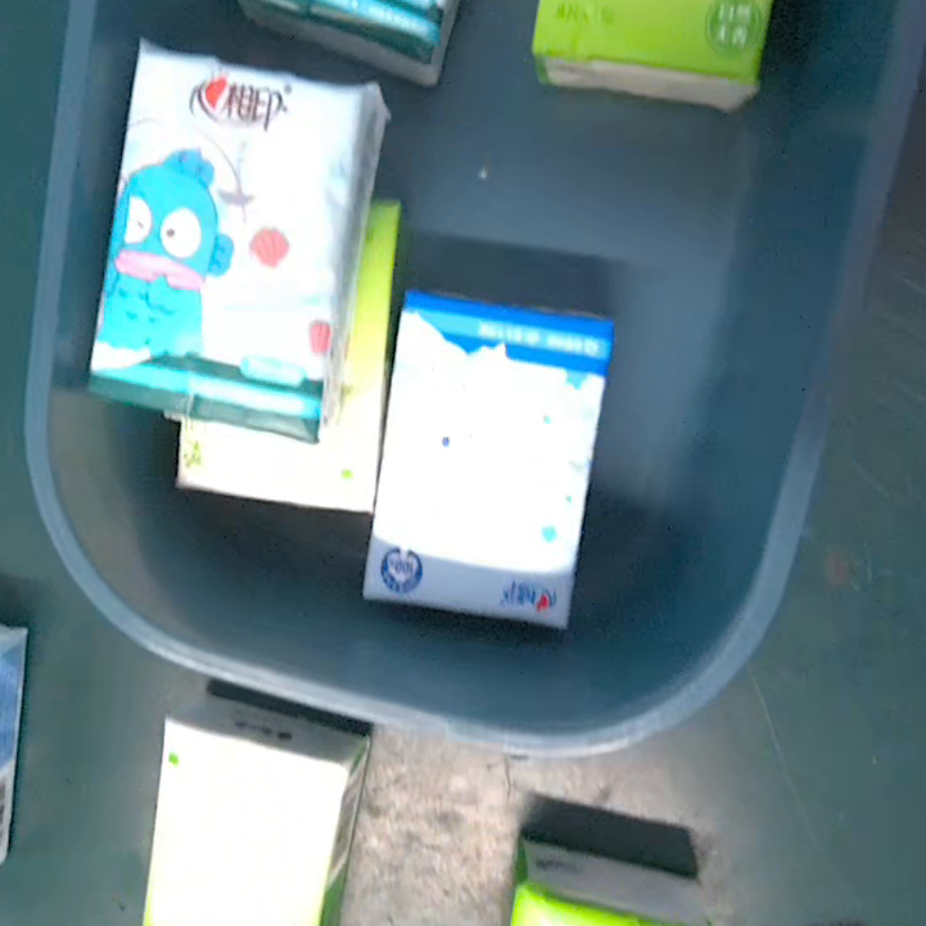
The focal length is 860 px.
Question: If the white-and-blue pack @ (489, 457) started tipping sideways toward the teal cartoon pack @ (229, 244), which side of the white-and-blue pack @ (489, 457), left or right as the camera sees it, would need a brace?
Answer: Left.

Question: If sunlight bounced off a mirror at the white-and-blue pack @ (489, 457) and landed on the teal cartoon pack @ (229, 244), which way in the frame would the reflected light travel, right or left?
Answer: Left.

